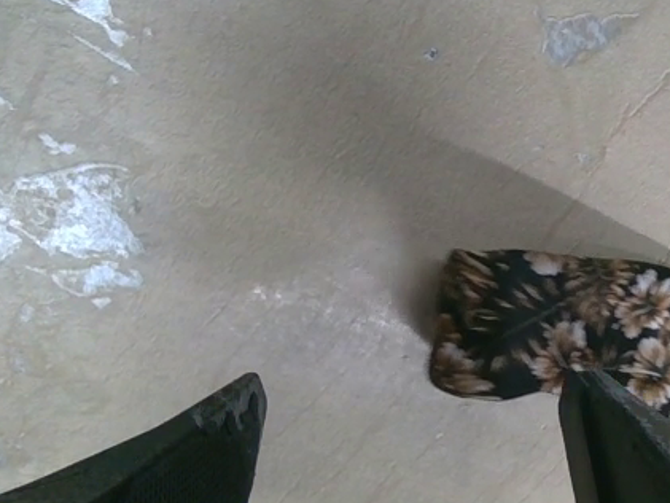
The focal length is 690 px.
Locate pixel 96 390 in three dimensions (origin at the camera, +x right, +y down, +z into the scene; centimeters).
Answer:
(-6.3, 3.8, 19.8)

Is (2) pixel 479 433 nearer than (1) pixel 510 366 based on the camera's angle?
No

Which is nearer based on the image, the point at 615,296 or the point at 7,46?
the point at 7,46

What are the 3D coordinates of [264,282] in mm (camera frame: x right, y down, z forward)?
(-18, 9, 193)

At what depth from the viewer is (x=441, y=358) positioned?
19.8 centimetres

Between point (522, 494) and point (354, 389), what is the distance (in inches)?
3.01

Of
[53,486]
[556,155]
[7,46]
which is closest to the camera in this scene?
[53,486]

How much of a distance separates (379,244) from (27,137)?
0.289ft

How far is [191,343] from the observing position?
0.20m

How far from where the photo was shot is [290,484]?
215mm

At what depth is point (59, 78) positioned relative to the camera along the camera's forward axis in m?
0.17

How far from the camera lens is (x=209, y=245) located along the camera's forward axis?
18.8 centimetres

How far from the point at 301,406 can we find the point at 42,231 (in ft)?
0.27

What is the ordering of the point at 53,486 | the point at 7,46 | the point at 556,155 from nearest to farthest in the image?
the point at 53,486 → the point at 7,46 → the point at 556,155

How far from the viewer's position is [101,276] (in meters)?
0.19

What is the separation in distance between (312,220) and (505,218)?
0.06 meters

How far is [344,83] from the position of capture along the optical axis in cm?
17.8

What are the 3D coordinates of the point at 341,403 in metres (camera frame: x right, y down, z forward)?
(0.003, 0.046, 0.208)

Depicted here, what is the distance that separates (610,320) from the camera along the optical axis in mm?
198

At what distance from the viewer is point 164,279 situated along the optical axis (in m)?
0.19

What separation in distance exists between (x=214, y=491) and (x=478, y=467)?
0.13 meters

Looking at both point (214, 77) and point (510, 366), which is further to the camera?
point (510, 366)

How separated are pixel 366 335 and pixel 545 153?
7.4 cm
